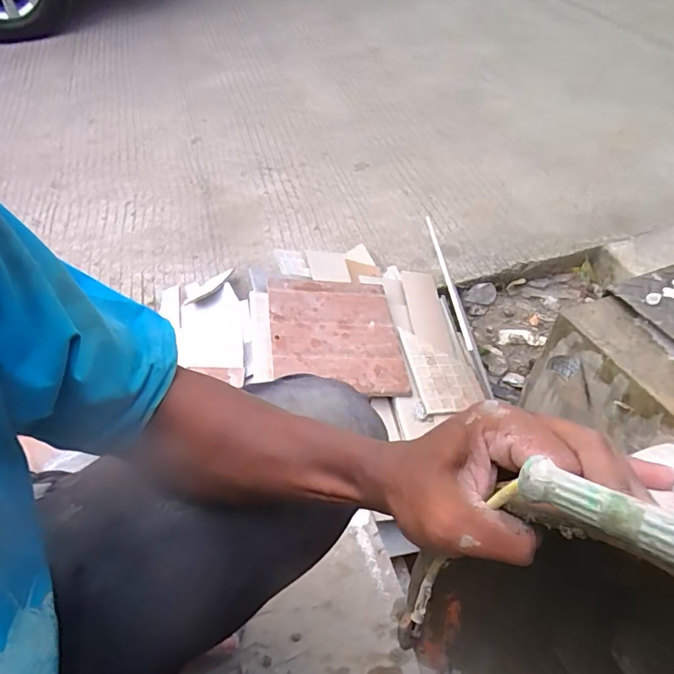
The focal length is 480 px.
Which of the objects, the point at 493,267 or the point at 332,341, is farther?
the point at 493,267

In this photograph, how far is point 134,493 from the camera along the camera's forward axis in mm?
383

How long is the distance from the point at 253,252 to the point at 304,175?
1.166 ft

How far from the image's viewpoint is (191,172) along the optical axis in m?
1.49

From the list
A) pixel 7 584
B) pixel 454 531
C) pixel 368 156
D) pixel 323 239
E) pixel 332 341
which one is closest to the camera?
pixel 454 531

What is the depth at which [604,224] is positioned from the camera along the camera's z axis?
125.3cm

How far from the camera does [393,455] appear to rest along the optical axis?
0.889ft

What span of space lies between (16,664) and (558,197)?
146.8 cm

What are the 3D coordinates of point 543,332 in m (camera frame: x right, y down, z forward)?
(0.485, -0.011, 1.137)

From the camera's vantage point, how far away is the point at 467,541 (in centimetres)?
21.8

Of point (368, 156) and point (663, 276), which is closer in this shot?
point (663, 276)

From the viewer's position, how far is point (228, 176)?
1.47 meters

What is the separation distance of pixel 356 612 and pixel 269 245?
90.7 cm

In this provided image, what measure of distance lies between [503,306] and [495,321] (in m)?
0.05

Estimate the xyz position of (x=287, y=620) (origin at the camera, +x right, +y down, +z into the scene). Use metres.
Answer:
(-0.063, 0.364, 0.622)

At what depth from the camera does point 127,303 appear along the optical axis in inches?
14.58

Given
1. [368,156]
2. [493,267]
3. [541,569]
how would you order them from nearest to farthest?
[541,569] < [493,267] < [368,156]

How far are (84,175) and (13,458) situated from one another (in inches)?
58.85

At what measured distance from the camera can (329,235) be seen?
4.256 ft

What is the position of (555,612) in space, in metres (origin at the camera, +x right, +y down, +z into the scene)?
(0.186, 0.235, 0.414)

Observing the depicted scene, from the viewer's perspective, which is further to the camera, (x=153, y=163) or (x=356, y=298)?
(x=153, y=163)

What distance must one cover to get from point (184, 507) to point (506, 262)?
3.362ft

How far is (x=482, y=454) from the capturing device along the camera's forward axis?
233 mm
